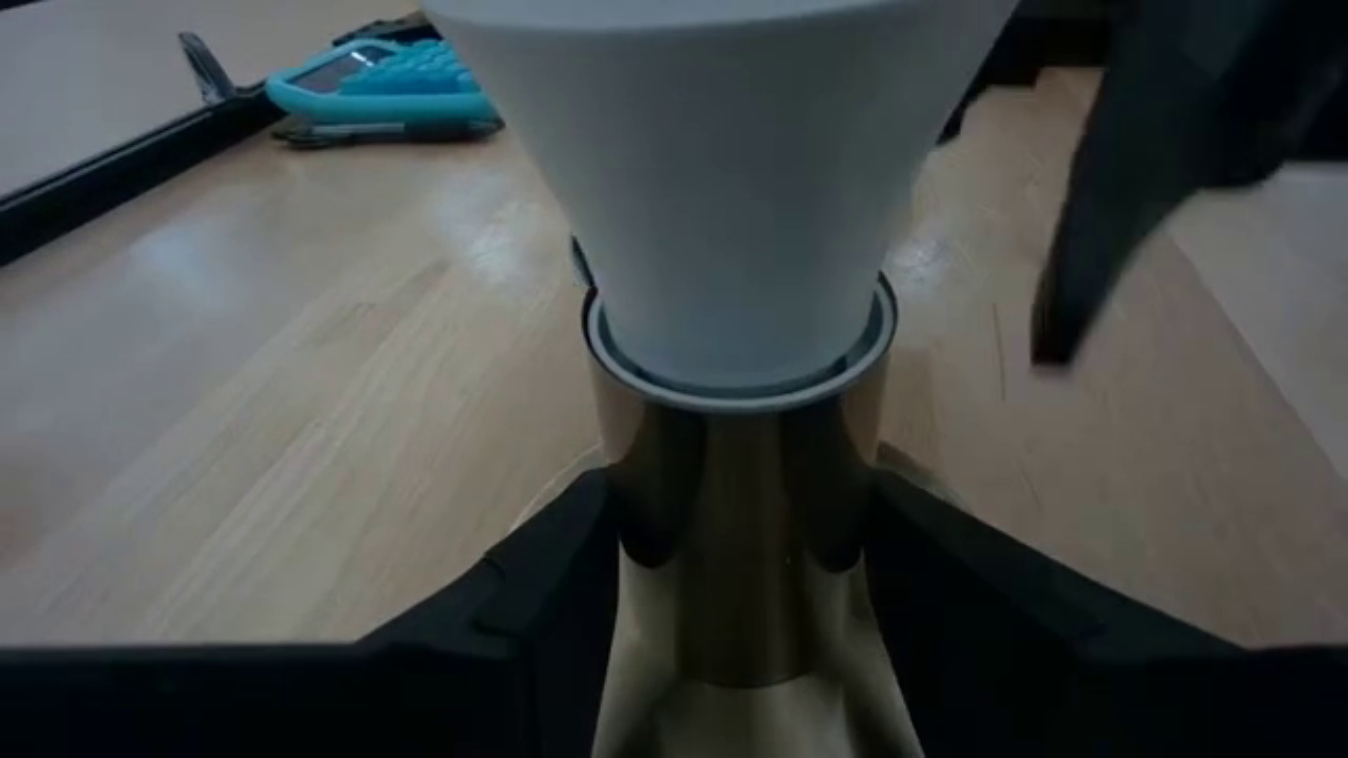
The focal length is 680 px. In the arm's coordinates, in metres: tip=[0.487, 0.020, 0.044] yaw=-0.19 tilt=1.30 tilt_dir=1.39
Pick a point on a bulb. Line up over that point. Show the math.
Bulb: pixel (725, 190)
Where the gripper would land: (744, 656)
Offset right in the picture ≈ -0.003 m
Offset up in the picture ≈ -0.024 m (measured in the arm's xy plane; from this camera angle, the point appears above the landing spot)
Picture right, in the arm's axes = (cos(yaw), sin(yaw)) = (cos(-0.19), sin(-0.19)) = (0.982, -0.189)
Picture up, in the arm's axes = (-sin(yaw), cos(yaw)) = (0.189, 0.982)
Move = offset right × picture right + offset up × picture up = -0.003 × (0.982, -0.189) + (-0.024) × (0.189, 0.982) = (-0.007, -0.023) m
Goal = tip + move = (0.487, 0.020) + (-0.007, -0.023) = (0.480, -0.003) m
Distance to move = √((-0.007)² + (-0.023)²) = 0.024 m
Lined up before the move (within 0.02 m)? 0.024 ≥ 0.02, so no
